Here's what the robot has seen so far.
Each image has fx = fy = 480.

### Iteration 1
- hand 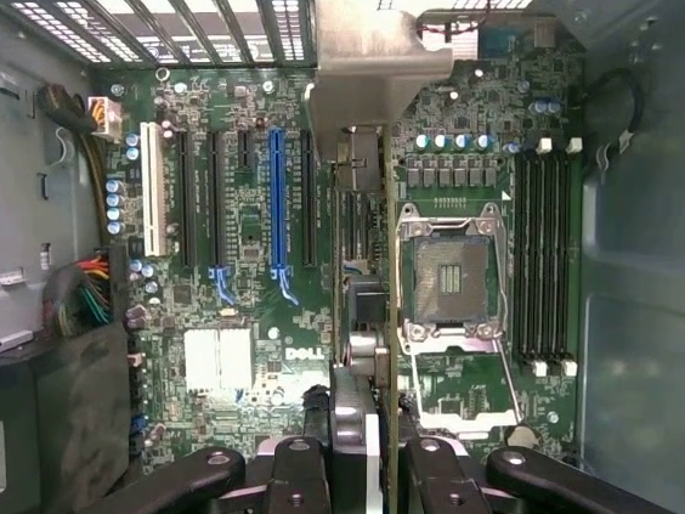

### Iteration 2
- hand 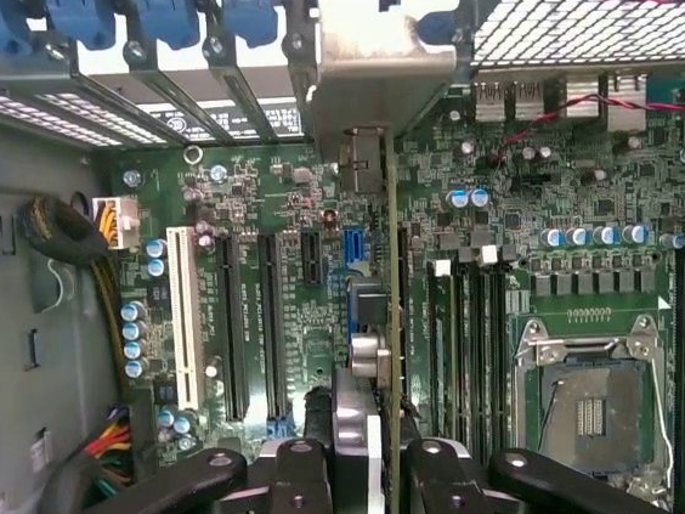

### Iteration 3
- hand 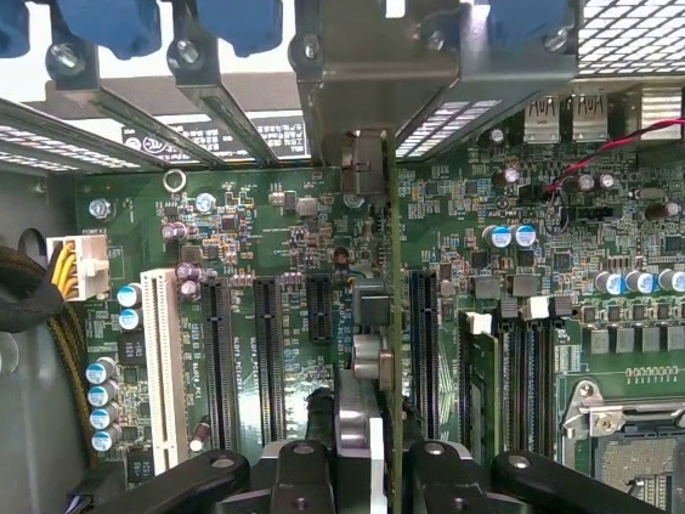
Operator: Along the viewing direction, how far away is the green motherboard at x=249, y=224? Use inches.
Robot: Looks like 7.4 inches.
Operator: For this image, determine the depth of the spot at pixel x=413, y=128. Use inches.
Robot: Somewhere near 4.8 inches.
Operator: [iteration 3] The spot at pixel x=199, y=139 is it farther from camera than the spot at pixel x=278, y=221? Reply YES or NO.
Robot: NO
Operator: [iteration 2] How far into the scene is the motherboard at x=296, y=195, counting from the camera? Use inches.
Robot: 9.1 inches or so.
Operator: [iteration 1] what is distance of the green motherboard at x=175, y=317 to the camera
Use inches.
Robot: 12.6 inches or so.
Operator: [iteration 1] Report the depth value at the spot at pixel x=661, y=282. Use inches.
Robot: It's about 9.9 inches away.
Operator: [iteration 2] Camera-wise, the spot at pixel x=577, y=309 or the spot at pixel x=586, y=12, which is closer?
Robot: That would be the spot at pixel x=586, y=12.
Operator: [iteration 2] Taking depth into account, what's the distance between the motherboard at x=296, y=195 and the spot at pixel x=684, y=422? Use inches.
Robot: Straight line: 8.8 inches.
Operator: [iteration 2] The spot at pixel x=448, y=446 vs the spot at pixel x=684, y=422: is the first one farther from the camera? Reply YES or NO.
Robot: NO
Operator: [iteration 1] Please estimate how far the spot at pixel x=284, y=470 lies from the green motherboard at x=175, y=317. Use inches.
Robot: It comes to 9.8 inches.
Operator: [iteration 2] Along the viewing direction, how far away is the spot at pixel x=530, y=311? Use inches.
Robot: 9.3 inches from the camera.
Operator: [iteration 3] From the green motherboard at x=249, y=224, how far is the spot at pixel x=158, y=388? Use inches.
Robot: They're about 2.8 inches apart.
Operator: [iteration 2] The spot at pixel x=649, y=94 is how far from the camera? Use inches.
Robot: 8.9 inches, roughly.
